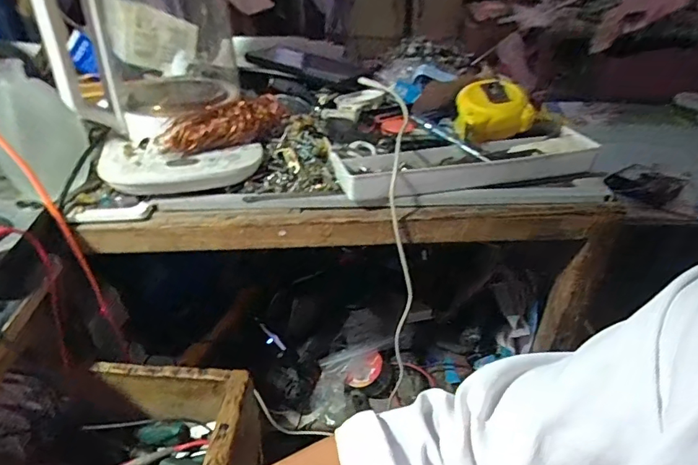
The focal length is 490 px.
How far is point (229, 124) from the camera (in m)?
0.514
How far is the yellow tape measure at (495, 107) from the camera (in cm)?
53.4
